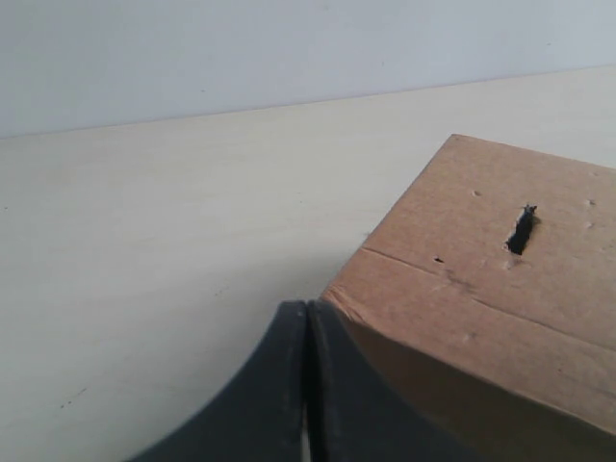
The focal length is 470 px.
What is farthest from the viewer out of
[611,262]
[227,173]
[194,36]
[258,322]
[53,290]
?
[194,36]

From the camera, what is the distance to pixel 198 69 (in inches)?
24.02

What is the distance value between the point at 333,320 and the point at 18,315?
35.4cm

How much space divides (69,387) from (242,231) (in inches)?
7.19

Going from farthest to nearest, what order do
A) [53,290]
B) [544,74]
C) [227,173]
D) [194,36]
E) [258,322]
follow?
[544,74] > [194,36] > [227,173] > [53,290] > [258,322]

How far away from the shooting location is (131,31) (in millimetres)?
568

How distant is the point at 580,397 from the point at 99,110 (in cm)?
61.4

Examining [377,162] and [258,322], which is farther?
[377,162]

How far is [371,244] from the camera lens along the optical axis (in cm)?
23.4

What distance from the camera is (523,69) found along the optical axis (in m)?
0.691

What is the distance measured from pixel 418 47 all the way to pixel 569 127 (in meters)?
0.215

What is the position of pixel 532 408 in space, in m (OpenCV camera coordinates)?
(0.079, 0.069, 0.167)

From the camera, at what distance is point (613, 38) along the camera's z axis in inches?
26.96

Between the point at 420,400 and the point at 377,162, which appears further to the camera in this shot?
the point at 377,162

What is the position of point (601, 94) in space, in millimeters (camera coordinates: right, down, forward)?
(385, -150, 626)

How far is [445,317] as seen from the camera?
0.196m

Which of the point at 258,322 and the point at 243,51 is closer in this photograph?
the point at 258,322

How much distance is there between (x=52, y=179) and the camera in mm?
532

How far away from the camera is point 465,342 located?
7.28 inches

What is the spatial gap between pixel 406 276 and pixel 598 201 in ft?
0.413

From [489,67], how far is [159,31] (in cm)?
45.0

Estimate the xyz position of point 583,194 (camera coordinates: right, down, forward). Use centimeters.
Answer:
(15.4, -0.8, 26.5)

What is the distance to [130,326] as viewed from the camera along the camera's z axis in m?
0.353
